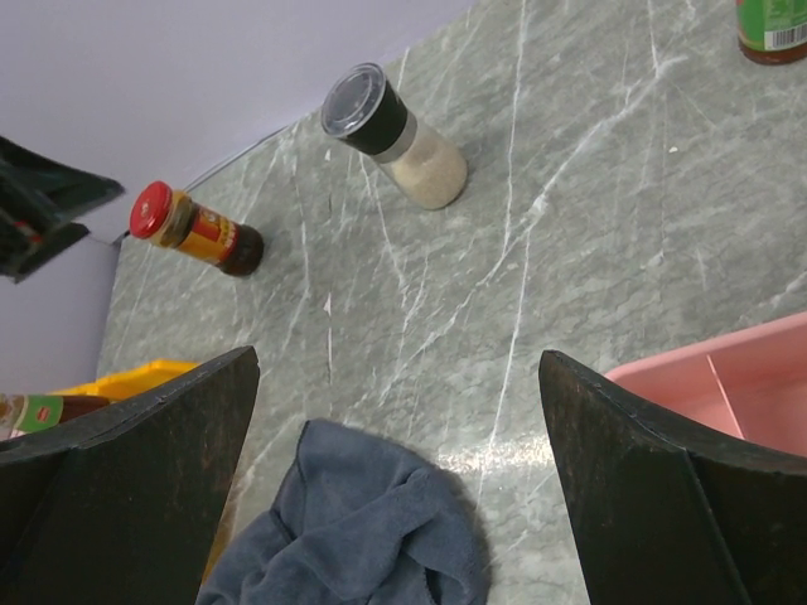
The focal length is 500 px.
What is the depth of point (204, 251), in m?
0.557
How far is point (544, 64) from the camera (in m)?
0.443
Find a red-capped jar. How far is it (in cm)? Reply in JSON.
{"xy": [167, 219], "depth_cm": 50.9}
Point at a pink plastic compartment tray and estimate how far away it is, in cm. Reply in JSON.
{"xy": [738, 383], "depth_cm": 27.0}
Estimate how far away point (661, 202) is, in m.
0.345
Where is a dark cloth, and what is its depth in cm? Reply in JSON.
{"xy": [366, 523], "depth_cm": 36.7}
